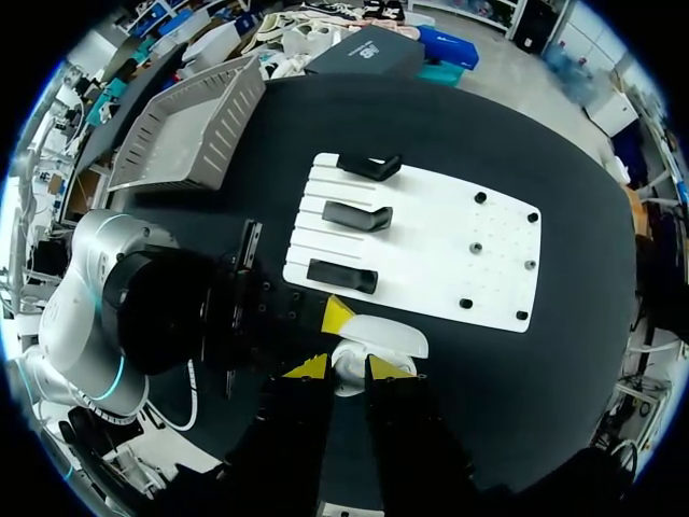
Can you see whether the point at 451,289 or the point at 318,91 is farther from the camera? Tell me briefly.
The point at 318,91 is the farther one.
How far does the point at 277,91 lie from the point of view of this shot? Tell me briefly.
About 28 centimetres from the camera.
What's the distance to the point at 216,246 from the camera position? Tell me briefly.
Looks like 27 centimetres.
